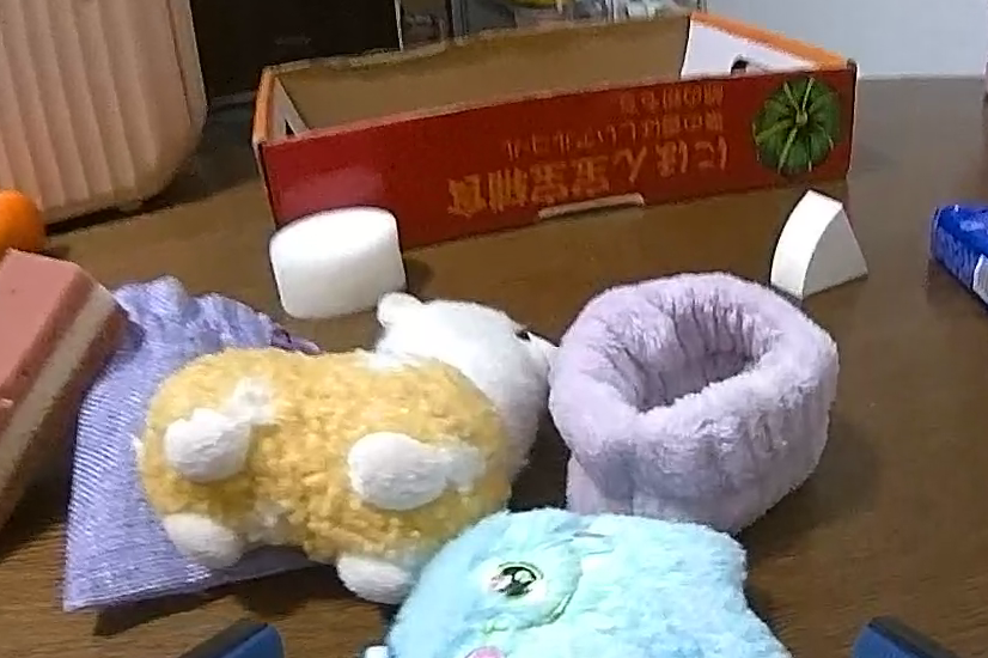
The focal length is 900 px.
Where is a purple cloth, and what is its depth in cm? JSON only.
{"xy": [671, 420], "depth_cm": 22.0}
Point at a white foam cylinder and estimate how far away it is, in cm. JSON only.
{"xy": [339, 257], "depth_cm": 38.5}
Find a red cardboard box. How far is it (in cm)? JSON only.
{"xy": [479, 134], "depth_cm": 42.9}
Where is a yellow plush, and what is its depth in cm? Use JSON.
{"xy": [346, 457], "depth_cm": 21.4}
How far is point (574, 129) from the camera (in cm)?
44.3
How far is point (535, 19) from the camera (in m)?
2.677
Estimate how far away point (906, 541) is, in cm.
24.7
